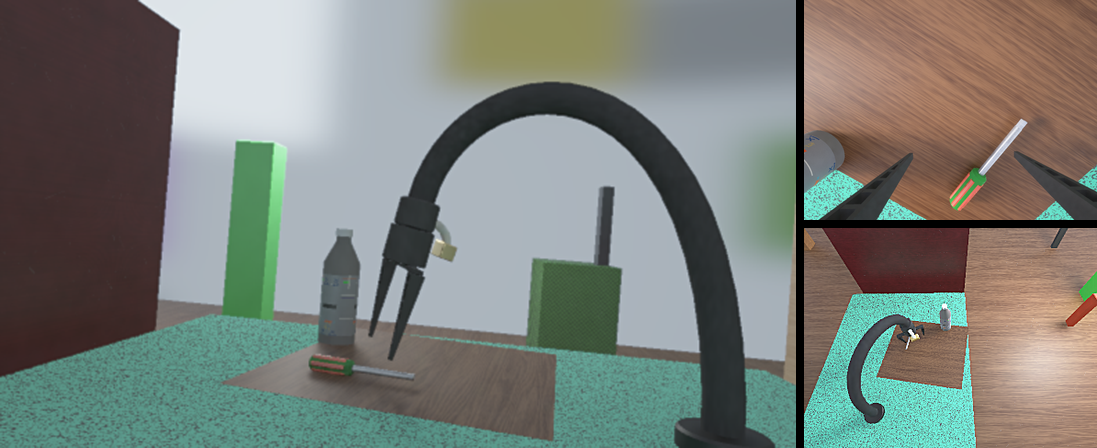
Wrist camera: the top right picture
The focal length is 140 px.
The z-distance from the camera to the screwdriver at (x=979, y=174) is 17.0cm.
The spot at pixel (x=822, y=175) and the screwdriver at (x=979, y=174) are 19.6cm apart.
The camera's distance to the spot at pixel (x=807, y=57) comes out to 16.8cm.
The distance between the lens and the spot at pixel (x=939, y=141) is 18.1cm.
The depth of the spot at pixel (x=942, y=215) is 21.3cm.
